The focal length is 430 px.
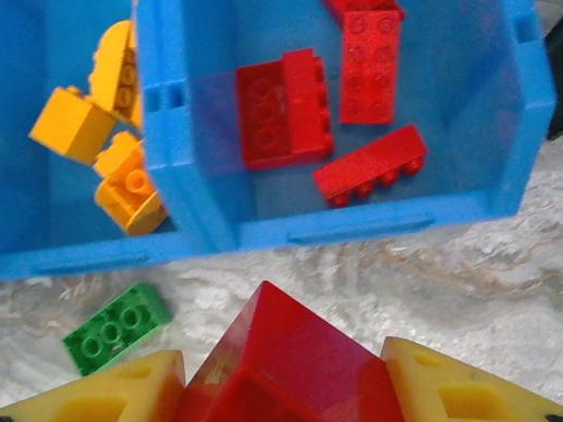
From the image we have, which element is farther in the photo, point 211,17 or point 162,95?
point 211,17

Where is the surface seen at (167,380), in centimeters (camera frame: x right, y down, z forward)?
(-2.0, 3.0, 7.5)

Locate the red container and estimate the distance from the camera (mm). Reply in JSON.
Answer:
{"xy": [516, 75], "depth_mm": 163}

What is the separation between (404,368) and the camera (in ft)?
0.258

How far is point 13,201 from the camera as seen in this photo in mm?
276

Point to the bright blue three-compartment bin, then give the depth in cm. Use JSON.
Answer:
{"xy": [379, 218], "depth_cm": 21.9}

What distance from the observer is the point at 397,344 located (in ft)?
0.293

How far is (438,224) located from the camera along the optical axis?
21.5 cm

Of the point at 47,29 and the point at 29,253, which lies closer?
the point at 29,253

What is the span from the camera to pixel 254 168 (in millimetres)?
275

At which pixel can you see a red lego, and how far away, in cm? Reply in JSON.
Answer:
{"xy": [276, 361], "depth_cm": 7.2}

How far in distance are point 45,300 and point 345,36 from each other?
27.2 centimetres

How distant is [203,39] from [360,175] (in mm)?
112

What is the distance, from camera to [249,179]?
0.275 metres

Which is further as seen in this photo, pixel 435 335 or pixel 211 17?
pixel 435 335

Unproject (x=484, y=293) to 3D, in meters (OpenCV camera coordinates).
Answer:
(0.121, 0.050, 0.258)

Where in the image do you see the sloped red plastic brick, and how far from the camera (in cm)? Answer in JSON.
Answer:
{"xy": [270, 392], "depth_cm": 6.6}

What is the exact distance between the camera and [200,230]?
21.4 cm

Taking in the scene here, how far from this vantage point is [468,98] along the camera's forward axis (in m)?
0.220

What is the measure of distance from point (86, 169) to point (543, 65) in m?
0.283
